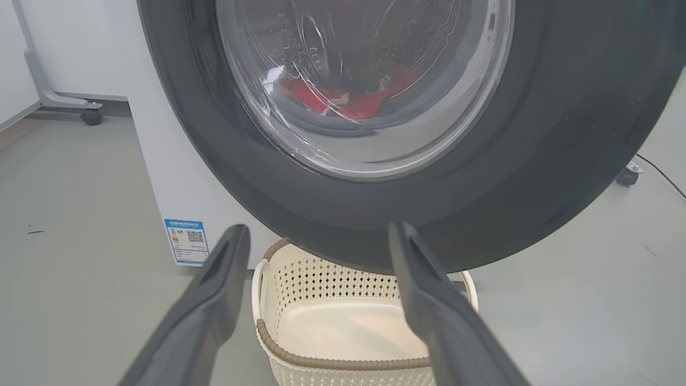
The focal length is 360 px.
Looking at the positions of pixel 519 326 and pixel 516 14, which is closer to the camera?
pixel 516 14

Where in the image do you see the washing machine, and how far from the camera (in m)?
(156, 156), 0.418 m

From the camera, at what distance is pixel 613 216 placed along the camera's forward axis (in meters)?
0.814

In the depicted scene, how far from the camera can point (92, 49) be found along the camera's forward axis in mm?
761

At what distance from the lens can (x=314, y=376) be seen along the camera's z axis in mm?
387

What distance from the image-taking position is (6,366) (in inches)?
16.59

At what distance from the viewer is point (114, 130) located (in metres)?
0.827

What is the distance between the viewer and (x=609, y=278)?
0.676 m

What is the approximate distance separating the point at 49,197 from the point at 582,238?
1.061 m

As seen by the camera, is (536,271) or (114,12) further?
(536,271)

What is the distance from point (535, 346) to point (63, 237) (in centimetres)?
78.4

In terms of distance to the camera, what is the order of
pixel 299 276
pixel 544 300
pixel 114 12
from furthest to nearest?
pixel 544 300
pixel 299 276
pixel 114 12

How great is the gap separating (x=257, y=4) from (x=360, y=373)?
1.285 feet

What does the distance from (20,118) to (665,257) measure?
145.0 centimetres

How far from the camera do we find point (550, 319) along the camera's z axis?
595 mm

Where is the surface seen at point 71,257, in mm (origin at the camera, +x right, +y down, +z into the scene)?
(-449, 110, 556)

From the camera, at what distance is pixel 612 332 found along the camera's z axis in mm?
592

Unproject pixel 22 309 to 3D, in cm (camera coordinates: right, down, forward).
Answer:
(-46.7, 17.2, 48.0)

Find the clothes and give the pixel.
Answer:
(349,98)
